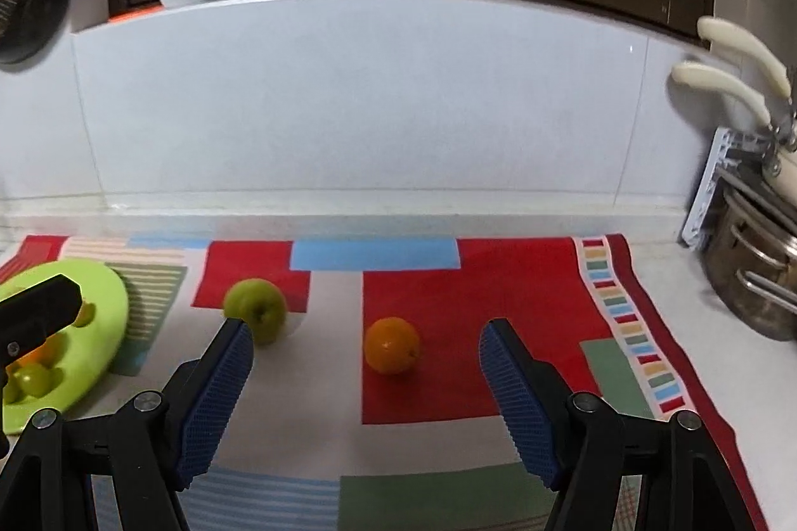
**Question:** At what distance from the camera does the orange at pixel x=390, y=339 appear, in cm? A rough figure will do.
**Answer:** about 25 cm

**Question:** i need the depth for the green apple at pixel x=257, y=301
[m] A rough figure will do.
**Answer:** about 0.27 m

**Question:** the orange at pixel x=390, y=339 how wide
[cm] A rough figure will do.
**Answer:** about 4 cm

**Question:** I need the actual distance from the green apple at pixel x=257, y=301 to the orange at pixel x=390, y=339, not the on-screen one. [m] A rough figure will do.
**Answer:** about 0.10 m

